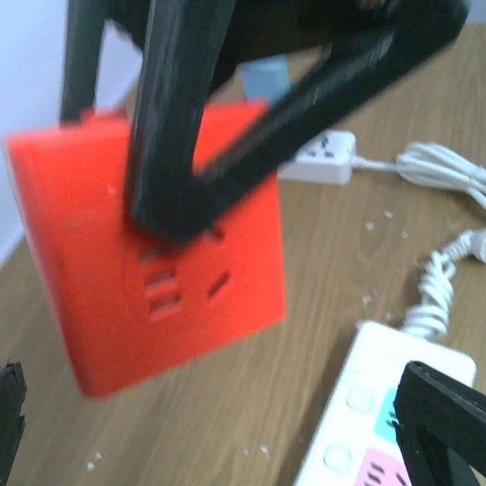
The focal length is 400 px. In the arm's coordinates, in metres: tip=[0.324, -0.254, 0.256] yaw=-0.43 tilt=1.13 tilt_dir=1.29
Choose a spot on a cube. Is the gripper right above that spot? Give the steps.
Cube: at (150, 253)
Going straight down, the gripper lands: below the image
Gap right in the image ≈ -0.002 m
Gap up in the image ≈ 0.019 m
Image right, in the arm's axes = (cos(yaw), sin(yaw)) = (cos(-0.43), sin(-0.43)) = (0.909, -0.417)
Image up, in the arm's axes = (-sin(yaw), cos(yaw)) = (0.417, 0.909)
Move = gap right × image right + gap up × image up = -0.002 × (0.909, -0.417) + 0.019 × (0.417, 0.909) = (0.006, 0.018) m
Goal = tip + move = (0.324, -0.254) + (0.006, 0.018) = (0.330, -0.236) m
Length of the move = √(0.006² + 0.018²) = 0.019 m
Lined up (within 0.02 m)? 0.019 < 0.02, so yes
